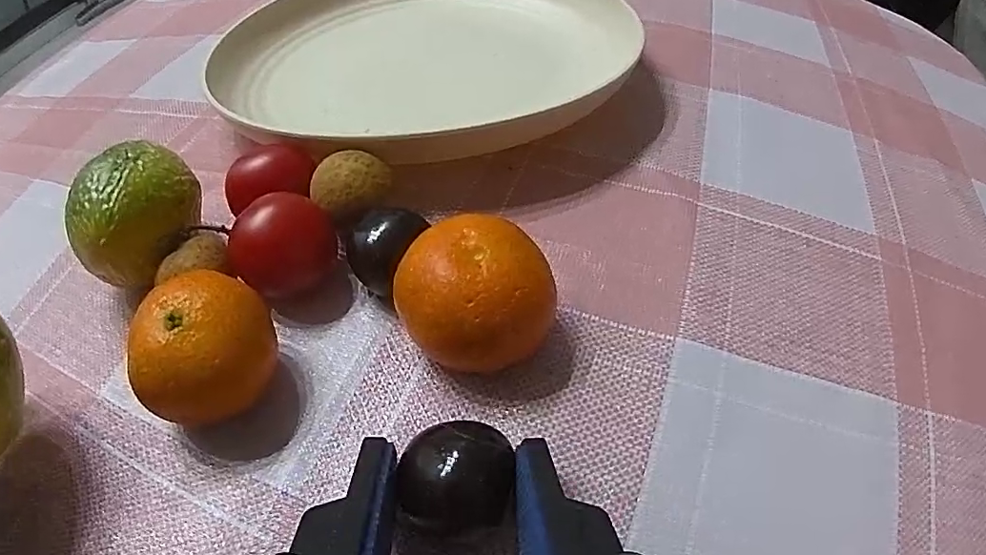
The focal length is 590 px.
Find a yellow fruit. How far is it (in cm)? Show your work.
Position in the image: (347, 183)
Opposite edges: (326, 211), (375, 156)
Size in the image = √((375 − 326)² + (211 − 156)²) = 74 px
Physical size ≈ 2.3 cm
Depth = focal length × physical size / size in the image = 590 × 2.3 / 74 = 18.3 cm
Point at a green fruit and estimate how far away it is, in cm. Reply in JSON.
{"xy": [135, 196], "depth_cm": 15.0}
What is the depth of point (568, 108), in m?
0.184
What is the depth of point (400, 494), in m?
0.117
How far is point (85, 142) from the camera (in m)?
0.255
